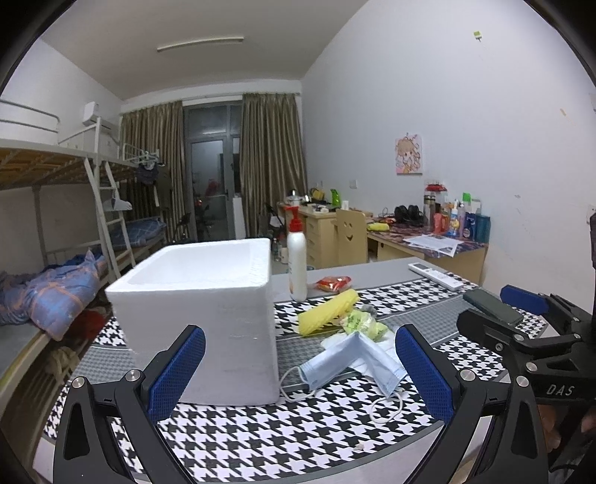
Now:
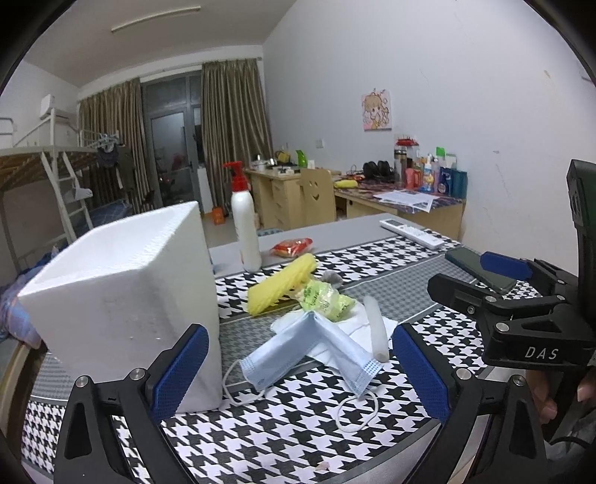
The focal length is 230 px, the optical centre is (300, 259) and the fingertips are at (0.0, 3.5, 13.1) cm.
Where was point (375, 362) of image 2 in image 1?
[402, 370]
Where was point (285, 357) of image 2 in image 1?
[335, 364]
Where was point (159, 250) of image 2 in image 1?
[266, 274]
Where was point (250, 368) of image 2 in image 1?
[309, 370]
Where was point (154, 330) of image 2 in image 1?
[254, 333]
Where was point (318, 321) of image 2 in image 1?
[361, 339]
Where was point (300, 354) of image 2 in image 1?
[344, 365]
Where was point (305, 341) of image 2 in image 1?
[349, 355]
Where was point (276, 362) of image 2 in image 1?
[329, 368]
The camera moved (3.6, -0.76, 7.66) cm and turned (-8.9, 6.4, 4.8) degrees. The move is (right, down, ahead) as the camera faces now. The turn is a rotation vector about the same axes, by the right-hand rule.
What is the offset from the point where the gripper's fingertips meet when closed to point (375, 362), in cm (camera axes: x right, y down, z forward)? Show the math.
Same point in image 1: (402, 370)
Lens distortion: too large to triangulate
Depth by eye ≈ 17.7 cm
Right of the camera ≈ 6.5 cm
Down from the camera ≈ 8.9 cm
Offset = (right, down, depth) - fingertips = (6.5, 8.9, 17.7) - (0.0, 3.5, 13.1) = (6.5, 5.4, 4.6) cm
Between the fingers? no
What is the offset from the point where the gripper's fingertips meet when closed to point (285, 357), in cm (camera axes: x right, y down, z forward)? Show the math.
Same point in image 1: (335, 364)
Lens distortion: too large to triangulate
Depth by eye ≈ 20.8 cm
Right of the camera ≈ -1.4 cm
Down from the camera ≈ 9.5 cm
Offset = (right, down, depth) - fingertips = (-1.4, 9.5, 20.8) - (0.0, 3.5, 13.1) = (-1.4, 6.0, 7.7) cm
Between the fingers? no
